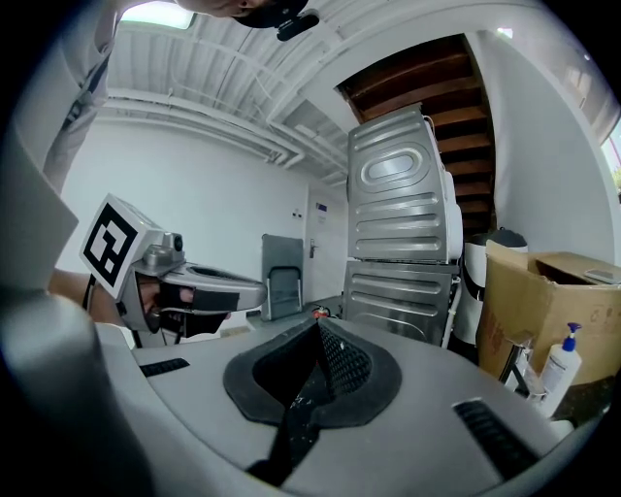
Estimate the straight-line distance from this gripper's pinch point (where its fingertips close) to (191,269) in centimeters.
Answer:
12.4

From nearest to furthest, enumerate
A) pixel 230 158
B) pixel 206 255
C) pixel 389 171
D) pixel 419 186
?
pixel 419 186 → pixel 389 171 → pixel 206 255 → pixel 230 158

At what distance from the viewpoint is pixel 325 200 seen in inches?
107.04

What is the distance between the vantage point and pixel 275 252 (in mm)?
1807

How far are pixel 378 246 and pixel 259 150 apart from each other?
2.017 meters

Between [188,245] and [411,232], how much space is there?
6.240 feet

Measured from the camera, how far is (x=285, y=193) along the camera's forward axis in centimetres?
212.8

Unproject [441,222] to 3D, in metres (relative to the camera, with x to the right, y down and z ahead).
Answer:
(0.488, -0.098, 0.467)

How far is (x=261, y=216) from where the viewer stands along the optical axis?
186.7cm

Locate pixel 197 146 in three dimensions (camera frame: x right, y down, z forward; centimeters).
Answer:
(-141.4, -121.6, 125.5)

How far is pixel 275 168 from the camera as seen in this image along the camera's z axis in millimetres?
1994

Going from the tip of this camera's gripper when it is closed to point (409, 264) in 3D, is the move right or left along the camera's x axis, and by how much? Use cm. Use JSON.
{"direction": "right", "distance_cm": 39.9}

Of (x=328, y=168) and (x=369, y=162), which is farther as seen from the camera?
(x=328, y=168)

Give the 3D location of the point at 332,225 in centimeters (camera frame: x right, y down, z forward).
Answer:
(32.3, -43.7, 285.2)

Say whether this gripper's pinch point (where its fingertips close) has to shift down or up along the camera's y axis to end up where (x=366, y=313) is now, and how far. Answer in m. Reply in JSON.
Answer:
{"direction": "down", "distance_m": 0.271}

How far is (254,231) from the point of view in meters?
1.806

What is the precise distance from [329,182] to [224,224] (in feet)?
6.678

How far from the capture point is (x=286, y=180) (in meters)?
2.137

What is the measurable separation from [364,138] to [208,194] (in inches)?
65.46

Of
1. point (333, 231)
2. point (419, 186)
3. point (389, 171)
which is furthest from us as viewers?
point (333, 231)

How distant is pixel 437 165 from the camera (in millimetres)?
468

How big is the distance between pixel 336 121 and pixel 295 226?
1.510 m

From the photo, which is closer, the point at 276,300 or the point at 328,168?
the point at 276,300

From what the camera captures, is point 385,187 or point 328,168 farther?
point 328,168

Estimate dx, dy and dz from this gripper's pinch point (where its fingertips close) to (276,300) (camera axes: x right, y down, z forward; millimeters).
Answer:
(-501, 618, 1670)

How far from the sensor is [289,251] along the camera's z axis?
6.436ft

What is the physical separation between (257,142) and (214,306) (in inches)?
81.79
